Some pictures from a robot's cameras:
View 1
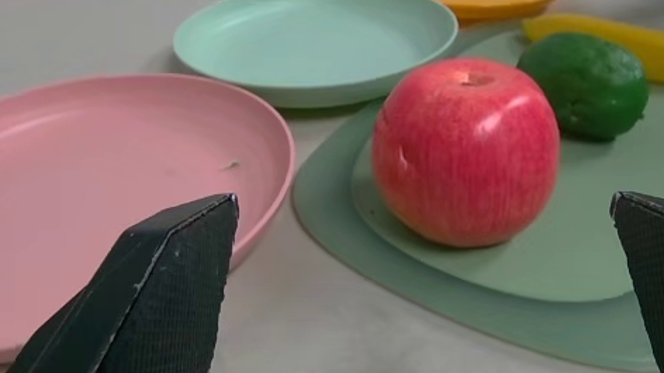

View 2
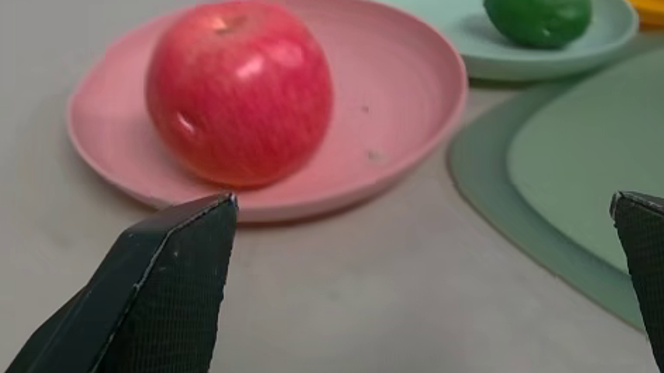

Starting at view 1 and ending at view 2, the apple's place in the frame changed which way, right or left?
left
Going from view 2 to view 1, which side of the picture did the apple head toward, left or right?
right
